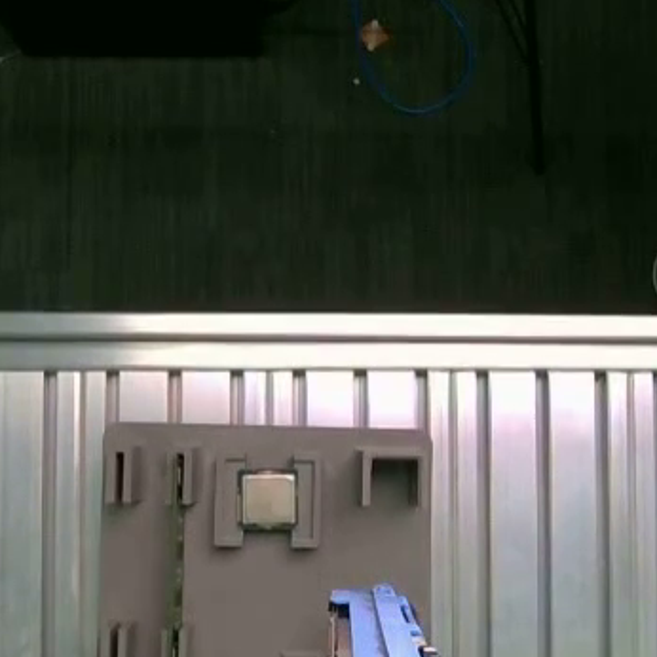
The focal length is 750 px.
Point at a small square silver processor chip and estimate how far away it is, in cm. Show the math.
Location: (264, 492)
Endpoints: (240, 500), (297, 500)
Size in the image = 297 - 240 = 57 px
True size ≈ 3.5 cm
Depth = focal length · true size / size in the image = 750 · 3.5 / 57 = 46.1 cm
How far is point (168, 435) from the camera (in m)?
0.468
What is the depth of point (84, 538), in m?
0.472
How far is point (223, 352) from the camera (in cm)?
48.1
